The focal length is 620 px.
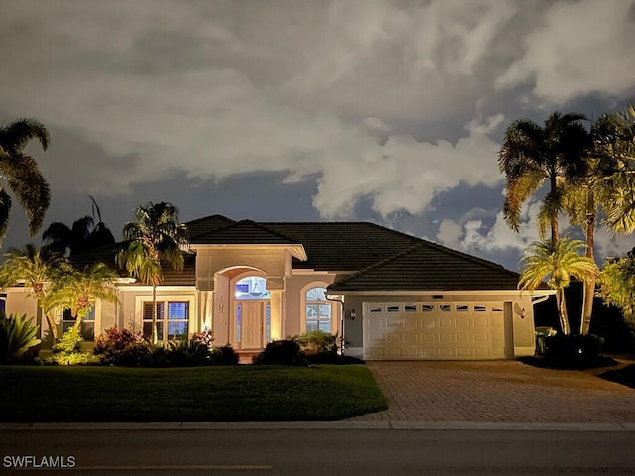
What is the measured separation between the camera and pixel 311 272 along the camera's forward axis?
78.8 ft

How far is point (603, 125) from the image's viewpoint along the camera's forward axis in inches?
808

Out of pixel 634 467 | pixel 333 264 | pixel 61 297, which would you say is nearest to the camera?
pixel 634 467

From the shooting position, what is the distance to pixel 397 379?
55.1ft

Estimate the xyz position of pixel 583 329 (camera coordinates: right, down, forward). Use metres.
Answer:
(9.47, 3.26, 22.16)

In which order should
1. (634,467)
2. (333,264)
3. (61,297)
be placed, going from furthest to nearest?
1. (333,264)
2. (61,297)
3. (634,467)

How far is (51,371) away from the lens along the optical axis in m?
15.5

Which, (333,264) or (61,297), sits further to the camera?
(333,264)

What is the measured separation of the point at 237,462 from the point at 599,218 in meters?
19.5

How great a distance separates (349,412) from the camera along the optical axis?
462 inches

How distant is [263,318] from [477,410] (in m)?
13.7

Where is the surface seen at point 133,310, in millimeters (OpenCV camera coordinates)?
(-6743, 2672, 22844)

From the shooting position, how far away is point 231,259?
2177cm

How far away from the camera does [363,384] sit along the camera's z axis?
1498 cm

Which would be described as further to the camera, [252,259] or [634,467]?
[252,259]

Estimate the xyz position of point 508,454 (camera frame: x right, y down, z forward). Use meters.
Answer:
(2.64, 3.00, 8.62)

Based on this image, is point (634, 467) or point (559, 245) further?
point (559, 245)

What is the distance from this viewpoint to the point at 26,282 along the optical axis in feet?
67.4

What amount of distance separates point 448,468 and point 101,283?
15.4 m

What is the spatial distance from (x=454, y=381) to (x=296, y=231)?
1374cm

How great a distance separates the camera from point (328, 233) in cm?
2820

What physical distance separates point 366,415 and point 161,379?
569 cm

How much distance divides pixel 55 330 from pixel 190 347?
17.7 ft
